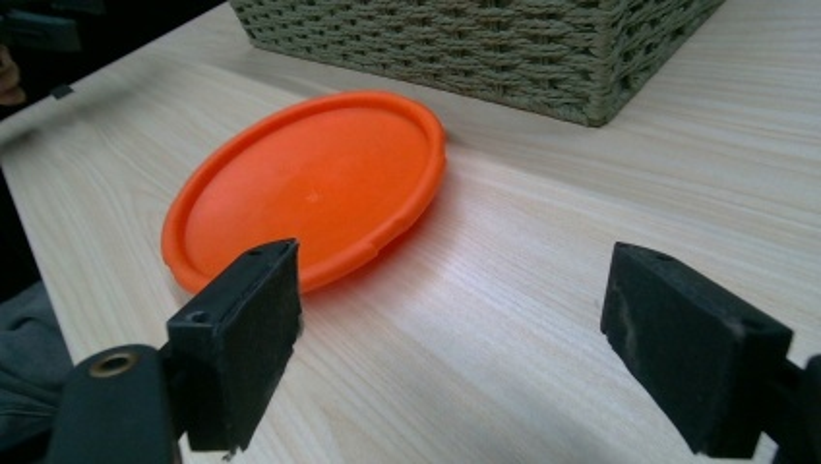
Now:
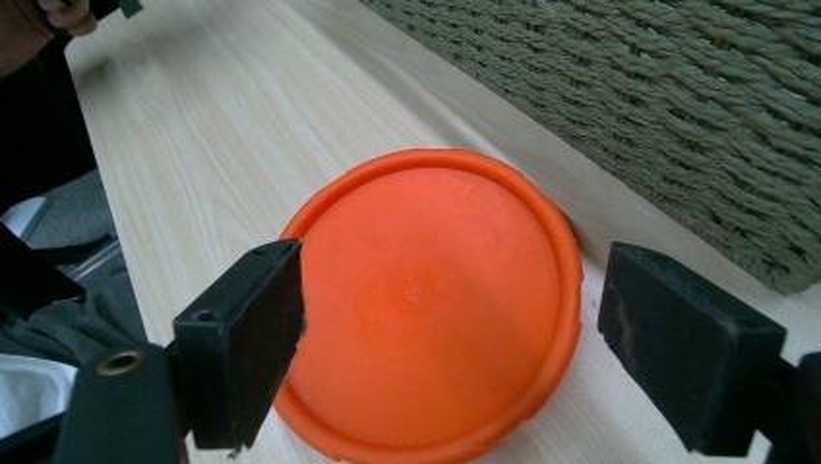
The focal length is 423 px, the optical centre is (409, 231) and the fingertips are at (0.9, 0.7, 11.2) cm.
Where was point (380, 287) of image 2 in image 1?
[282, 200]
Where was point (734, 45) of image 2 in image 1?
out of view
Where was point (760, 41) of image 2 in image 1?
out of view
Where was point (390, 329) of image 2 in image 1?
[294, 223]
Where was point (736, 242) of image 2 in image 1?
[552, 96]
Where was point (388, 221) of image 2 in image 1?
[286, 156]
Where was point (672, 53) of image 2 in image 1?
out of view
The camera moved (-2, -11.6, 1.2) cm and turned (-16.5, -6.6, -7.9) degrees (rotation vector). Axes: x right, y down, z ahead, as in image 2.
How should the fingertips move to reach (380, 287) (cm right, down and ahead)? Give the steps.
Same point in image 1: (282, 200)
Lens distortion: small
Without the rotation = (282, 200) rotated by (16.5, 6.6, 7.9) degrees = (341, 59)
Disparity in y = 59 - 287 = -228 px
Pixels from centre = 59 - 231 = -172 px
Depth = (focal length * move down - pixels from centre * move ahead) / disparity = (423 * (-11.6) - (-172) * 1.2) / (-228) = (-4906.8 - (-206.4)) / (-228) = -4700.4 / (-228) = 20.6 cm
Right of the camera = (x - centre x) * depth / focal length = (380 - 409) * 20.6 / 423 = -1.4 cm
Down from the camera = (y - centre y) * depth / focal length = (287 - 231) * 20.6 / 423 = 2.7 cm
From the fingertips = (right, down, depth) - fingertips = (-1.4, 2.7, 20.6) - (0.9, 0.7, 11.2) = (-2.3, 2.0, 9.4) cm
If I closed now, would that point be between the fingertips? no
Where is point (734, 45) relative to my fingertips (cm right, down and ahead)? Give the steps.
Same point in image 1: out of view, so can't triangulate
Depth: about 12.1 cm
Right of the camera = (x - centre x) * depth / focal length = (734 - 409) * 12.1 / 423 = 9.3 cm
Down from the camera = (y - centre y) * depth / focal length = (45 - 231) * 12.1 / 423 = -5.3 cm
From the fingertips = (right, down, depth) - fingertips = (9.3, -5.3, 12.1) - (0.9, 0.7, 11.2) = (8.4, -6.0, 0.9) cm
If I closed now, would that point be between the fingertips? no
